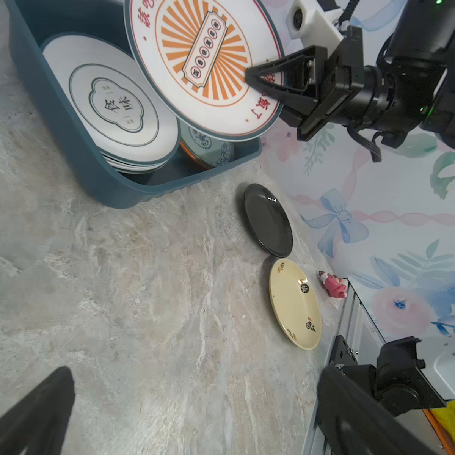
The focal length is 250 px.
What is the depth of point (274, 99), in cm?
28.2
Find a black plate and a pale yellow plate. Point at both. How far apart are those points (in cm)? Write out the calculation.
Black plate: pixel (269, 225), depth ~ 51.0 cm
Pale yellow plate: pixel (292, 289), depth ~ 48.9 cm
Gap in the image plane ~ 12.3 cm
Depth gap = 51.0 - 48.9 = 2.1 cm
Straight-line distance = sqrt(gap in the image plane**2 + depth gap**2) = sqrt(12.3**2 + 2.1**2) = 12.5 cm
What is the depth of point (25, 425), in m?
0.064
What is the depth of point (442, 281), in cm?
57.8
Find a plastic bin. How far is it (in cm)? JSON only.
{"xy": [41, 19], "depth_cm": 28.6}
